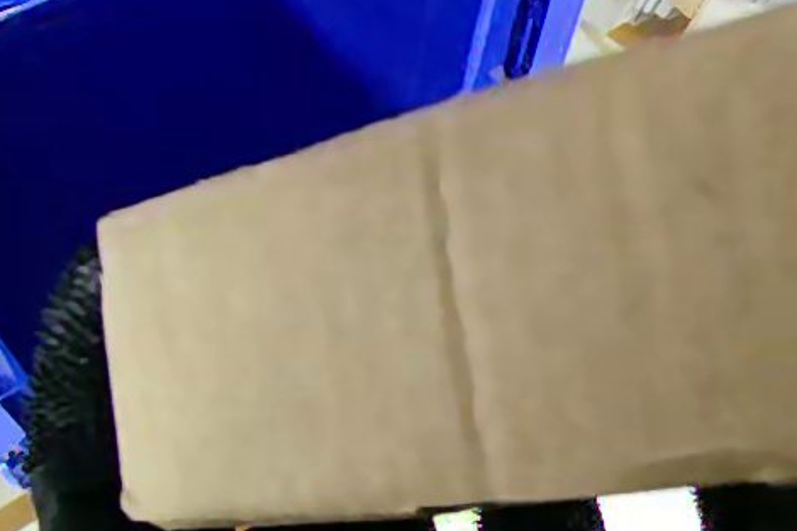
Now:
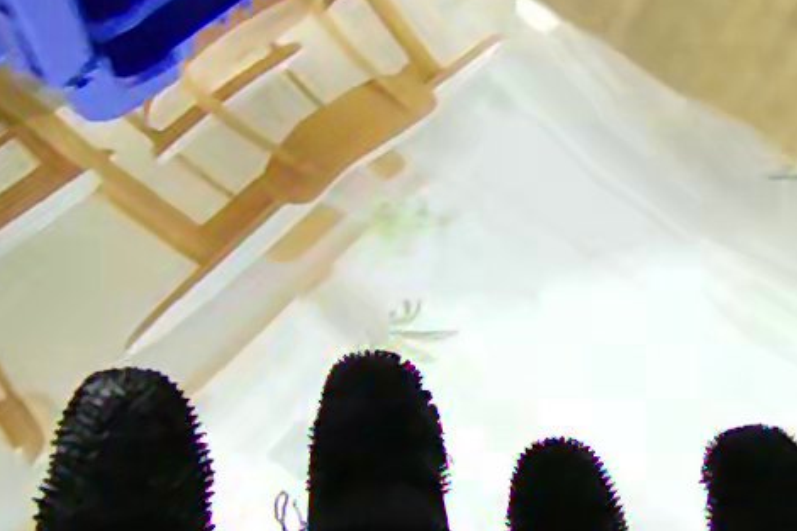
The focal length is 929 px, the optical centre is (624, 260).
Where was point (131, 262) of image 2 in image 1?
out of view
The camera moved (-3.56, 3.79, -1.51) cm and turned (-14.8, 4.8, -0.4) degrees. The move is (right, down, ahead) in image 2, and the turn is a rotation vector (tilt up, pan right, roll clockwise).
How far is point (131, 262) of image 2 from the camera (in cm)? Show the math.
In image 1: out of view, so can't triangulate
Depth ≈ 66.3 cm
